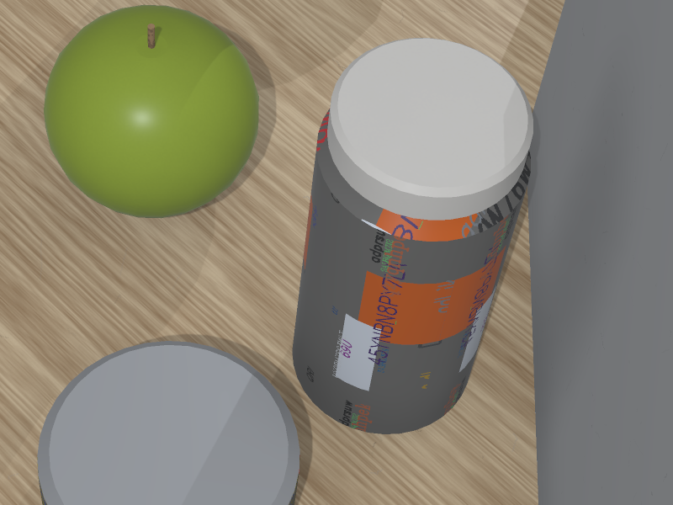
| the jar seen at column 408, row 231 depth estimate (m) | 0.46 |
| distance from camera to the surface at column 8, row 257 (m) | 0.60 |
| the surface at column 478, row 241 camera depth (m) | 0.47 |
